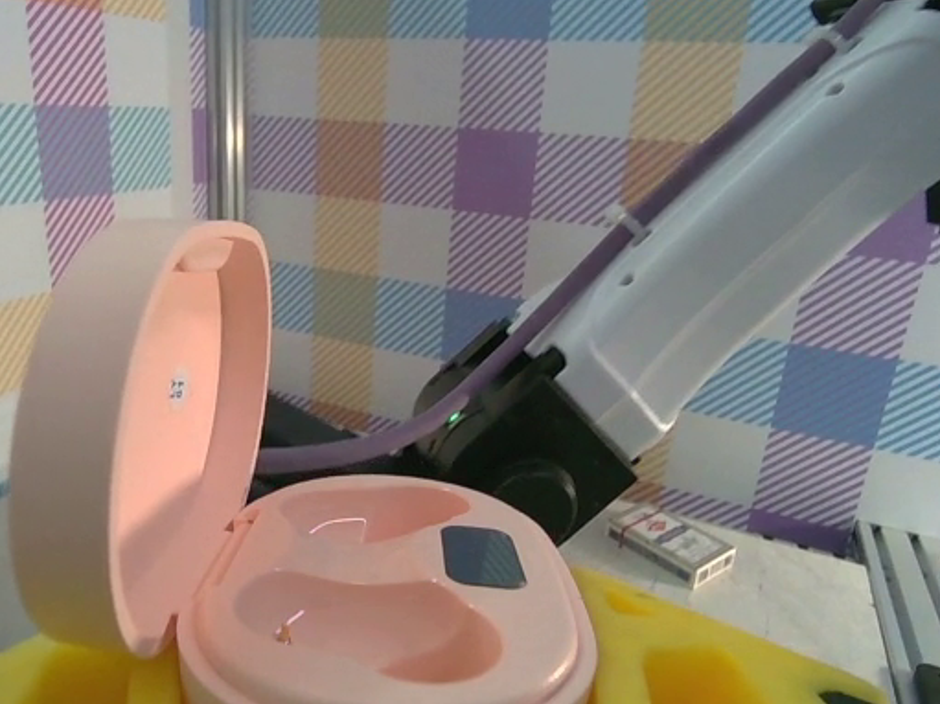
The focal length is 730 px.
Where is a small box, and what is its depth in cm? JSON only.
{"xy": [661, 537], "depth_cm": 61.0}
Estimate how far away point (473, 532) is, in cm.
8.5
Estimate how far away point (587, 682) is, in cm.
6.2
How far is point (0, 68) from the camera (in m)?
0.625
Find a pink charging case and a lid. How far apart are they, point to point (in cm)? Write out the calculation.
Pink charging case: at (379, 629), depth ≈ 7.0 cm
Lid: at (149, 482), depth ≈ 8.3 cm
Difference across the image ≈ 2.9 cm
Depth difference = 8.3 − 7.0 = 1.3 cm
Straight-line distance = √(difference across the image² + depth difference²) = √(2.9² + 1.3²) = 3.2 cm
